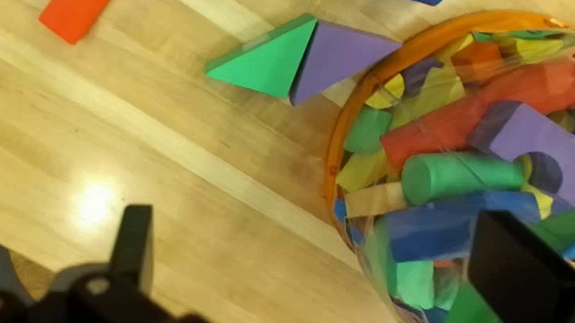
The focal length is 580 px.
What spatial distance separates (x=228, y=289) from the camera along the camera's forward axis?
61.9cm

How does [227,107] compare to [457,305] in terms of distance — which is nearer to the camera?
[457,305]

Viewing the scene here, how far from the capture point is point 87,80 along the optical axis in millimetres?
517

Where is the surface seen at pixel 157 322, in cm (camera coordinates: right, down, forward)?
(-2.2, 2.7, 9.6)

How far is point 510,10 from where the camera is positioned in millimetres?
543

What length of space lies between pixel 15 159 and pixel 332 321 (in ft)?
1.229

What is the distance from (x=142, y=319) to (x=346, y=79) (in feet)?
1.535

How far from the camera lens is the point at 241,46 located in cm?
51.4

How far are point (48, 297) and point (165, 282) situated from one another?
1.675 feet

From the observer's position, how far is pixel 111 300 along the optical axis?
106mm

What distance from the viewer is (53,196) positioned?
55.3cm

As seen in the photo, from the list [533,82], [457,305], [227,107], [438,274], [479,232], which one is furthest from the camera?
[227,107]

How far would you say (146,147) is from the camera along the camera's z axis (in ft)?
1.799

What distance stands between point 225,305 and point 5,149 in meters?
0.278

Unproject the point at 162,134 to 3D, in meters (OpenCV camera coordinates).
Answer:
(-0.120, -0.026, 0.546)

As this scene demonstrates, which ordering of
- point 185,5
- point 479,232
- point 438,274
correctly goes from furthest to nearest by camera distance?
point 185,5
point 438,274
point 479,232

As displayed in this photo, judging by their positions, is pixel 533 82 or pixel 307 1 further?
pixel 307 1

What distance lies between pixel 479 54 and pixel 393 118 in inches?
3.23

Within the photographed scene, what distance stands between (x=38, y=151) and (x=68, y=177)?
37 mm

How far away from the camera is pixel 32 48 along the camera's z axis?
0.499 meters

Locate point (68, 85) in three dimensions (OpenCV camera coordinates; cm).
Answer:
(-20.1, -7.0, 51.6)

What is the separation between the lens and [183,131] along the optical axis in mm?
548

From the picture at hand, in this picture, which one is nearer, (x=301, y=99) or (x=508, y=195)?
(x=508, y=195)
